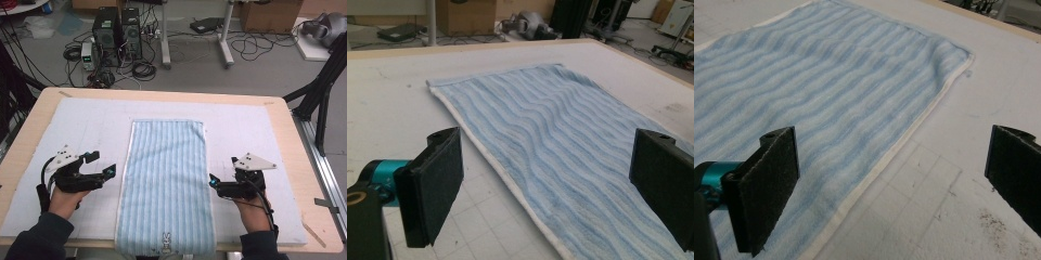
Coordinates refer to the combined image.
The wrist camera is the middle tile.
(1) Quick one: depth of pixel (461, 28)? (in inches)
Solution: 90.1
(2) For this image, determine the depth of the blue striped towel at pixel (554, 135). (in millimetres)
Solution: 278
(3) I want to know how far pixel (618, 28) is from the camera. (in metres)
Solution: 3.504
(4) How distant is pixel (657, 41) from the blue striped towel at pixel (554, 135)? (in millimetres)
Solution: 4131
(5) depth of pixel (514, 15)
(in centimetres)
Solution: 260.8
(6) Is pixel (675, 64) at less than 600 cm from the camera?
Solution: Yes
